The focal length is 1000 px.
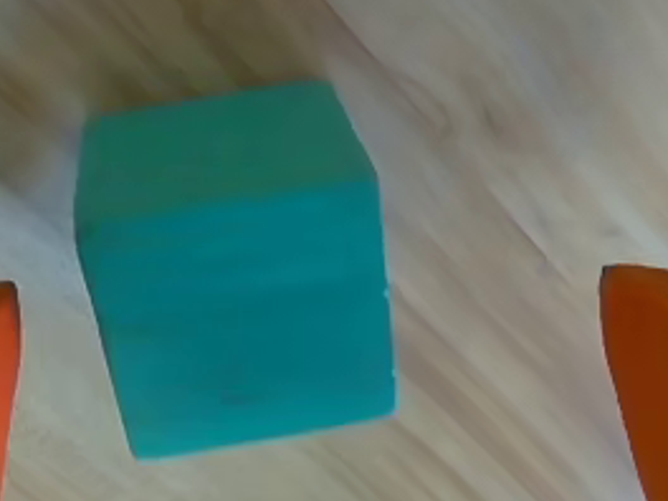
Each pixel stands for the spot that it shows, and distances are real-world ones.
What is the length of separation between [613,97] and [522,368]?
57 millimetres

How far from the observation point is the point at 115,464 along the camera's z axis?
0.642 ft

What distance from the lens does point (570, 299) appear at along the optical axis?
19.6cm

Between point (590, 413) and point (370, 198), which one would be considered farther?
point (590, 413)

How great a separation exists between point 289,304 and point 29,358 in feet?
0.224

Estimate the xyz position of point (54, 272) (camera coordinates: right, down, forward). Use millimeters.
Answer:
(-49, 4, 173)

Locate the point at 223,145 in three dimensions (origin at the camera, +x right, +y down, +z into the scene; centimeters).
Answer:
(-1.6, -1.5, 14.3)

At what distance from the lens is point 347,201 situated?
0.129 metres

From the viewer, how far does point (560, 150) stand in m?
0.179

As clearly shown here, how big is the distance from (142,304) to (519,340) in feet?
0.299

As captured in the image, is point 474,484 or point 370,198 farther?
point 474,484

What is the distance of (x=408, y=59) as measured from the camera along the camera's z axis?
0.166 meters

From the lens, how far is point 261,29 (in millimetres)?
159

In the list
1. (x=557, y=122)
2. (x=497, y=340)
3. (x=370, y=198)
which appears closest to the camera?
(x=370, y=198)

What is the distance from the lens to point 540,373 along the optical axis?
203mm

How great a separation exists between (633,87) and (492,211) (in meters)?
0.032

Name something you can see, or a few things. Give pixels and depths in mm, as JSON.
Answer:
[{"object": "cube", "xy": [234, 266], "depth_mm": 131}]

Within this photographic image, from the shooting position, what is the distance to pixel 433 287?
0.618ft
